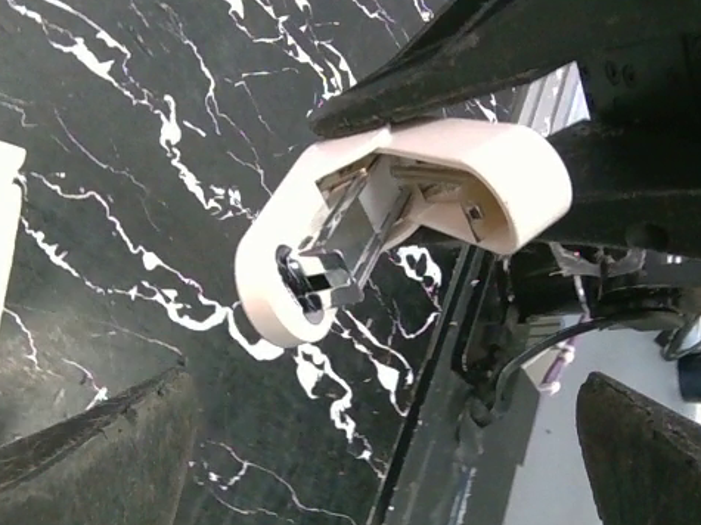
Question: Of the spot at pixel 589,500 and the spot at pixel 440,292, is the latter farther from the camera?
A) No B) Yes
Answer: A)

Question: The spot at pixel 214,500 nearer to the lens than the spot at pixel 478,260?
A) Yes B) No
Answer: A)

Question: nearer the camera? the spot at pixel 137,264 or the spot at pixel 648,195
A) the spot at pixel 137,264 B) the spot at pixel 648,195
Answer: B)

